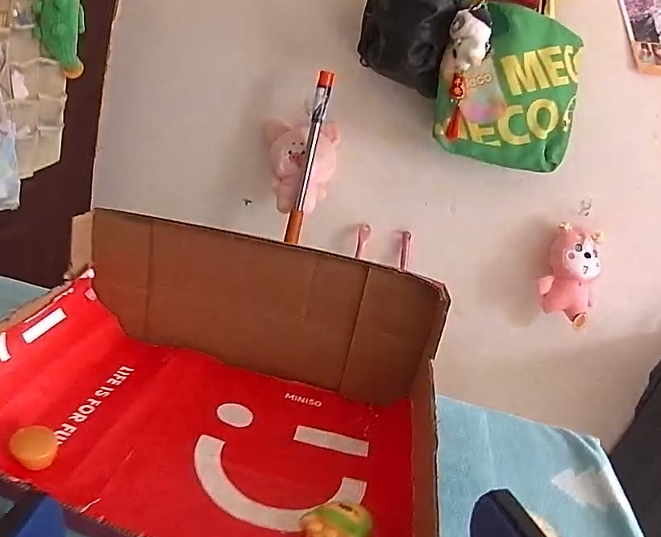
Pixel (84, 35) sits 1179 millimeters from the camera.
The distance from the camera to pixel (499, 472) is 421 millimeters.
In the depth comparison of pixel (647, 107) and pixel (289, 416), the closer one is pixel (289, 416).
